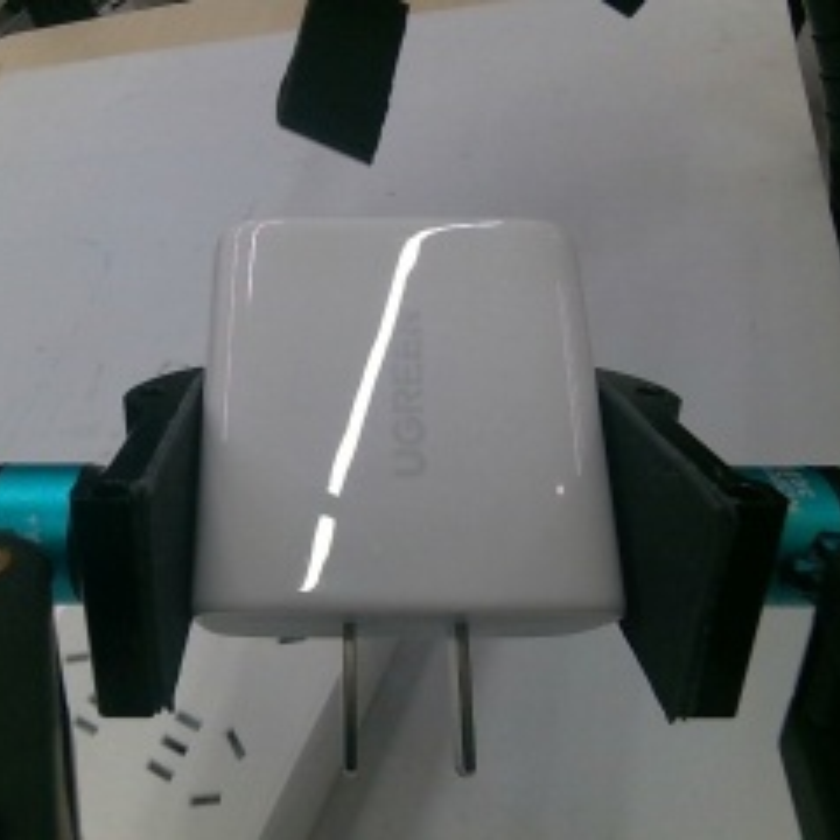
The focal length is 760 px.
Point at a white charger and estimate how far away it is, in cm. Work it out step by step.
Position in the image: (404, 516)
Edges: (201, 497), (607, 497)
Span in the image = 607 - 201 = 406 px
Physical span ≈ 4.8 cm
Depth = focal length · physical span / span in the image = 760 · 4.8 / 406 = 9.0 cm
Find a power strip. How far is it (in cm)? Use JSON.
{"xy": [218, 771], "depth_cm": 17.8}
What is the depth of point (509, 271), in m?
0.099
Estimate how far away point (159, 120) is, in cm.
44.4
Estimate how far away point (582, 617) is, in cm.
8.6
